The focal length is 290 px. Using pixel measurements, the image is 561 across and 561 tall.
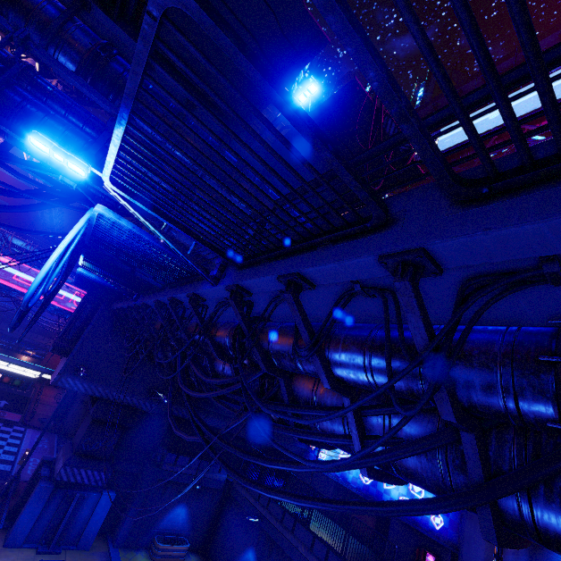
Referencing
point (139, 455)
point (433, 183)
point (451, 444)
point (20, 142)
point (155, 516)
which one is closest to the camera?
point (433, 183)

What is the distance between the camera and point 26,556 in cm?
1381

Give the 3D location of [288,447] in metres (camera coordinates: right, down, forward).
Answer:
(0.73, 14.45, 24.52)

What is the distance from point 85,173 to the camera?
4.16 metres

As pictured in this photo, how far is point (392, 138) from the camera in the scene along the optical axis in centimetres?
352

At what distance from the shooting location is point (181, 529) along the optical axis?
1880cm

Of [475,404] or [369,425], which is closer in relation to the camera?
[475,404]

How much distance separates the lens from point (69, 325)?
54.1ft

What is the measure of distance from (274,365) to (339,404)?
1.27 metres

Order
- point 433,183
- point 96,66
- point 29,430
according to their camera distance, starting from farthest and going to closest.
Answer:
point 29,430 → point 96,66 → point 433,183

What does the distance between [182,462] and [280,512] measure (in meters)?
7.24

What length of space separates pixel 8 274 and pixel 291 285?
1513 inches

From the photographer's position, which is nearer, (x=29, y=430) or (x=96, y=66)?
(x=96, y=66)

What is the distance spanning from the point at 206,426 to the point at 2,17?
425 inches

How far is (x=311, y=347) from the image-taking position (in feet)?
12.0

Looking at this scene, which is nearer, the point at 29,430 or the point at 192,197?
the point at 192,197

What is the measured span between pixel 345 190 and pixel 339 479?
2153 centimetres

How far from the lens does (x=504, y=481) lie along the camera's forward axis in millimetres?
2629

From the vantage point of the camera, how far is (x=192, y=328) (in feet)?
26.7

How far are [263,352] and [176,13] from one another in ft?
31.3

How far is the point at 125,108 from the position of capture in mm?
2442

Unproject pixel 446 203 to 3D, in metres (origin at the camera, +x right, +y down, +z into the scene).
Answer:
(1.29, -0.60, 2.23)

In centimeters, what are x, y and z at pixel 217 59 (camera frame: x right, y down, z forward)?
(-191, -669, 871)
